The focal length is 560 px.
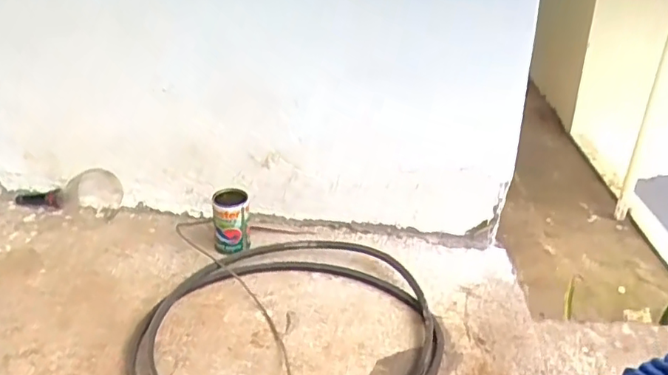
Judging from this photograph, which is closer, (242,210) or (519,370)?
(519,370)

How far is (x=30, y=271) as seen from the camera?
779mm

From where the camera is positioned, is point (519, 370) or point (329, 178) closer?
point (519, 370)

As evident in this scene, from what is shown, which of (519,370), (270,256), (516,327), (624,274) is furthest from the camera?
(624,274)

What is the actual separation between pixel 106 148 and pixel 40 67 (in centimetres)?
15.2

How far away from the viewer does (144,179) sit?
90.9 cm

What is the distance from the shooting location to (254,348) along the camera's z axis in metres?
0.679

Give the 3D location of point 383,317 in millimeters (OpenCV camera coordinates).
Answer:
(65, 173, 745)

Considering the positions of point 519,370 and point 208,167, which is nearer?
point 519,370

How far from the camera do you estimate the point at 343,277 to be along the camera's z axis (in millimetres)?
804

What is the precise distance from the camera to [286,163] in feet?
2.899

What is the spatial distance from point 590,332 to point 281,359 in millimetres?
706

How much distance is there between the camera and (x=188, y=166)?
0.890 meters

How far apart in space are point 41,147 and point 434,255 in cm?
65.0

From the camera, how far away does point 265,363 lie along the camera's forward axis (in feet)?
2.158

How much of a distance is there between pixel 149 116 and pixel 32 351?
0.376 metres

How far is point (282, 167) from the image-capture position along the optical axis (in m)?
0.888

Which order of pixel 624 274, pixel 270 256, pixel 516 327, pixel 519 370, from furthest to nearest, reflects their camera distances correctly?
pixel 624 274 > pixel 270 256 > pixel 516 327 > pixel 519 370

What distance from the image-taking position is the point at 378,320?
0.741 metres

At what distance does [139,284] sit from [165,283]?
0.034 m

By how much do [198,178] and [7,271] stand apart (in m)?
0.295

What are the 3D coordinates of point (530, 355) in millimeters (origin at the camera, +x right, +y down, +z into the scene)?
(247, 211, 704)

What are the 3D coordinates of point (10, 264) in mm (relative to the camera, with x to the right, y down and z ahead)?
(-454, 108, 788)
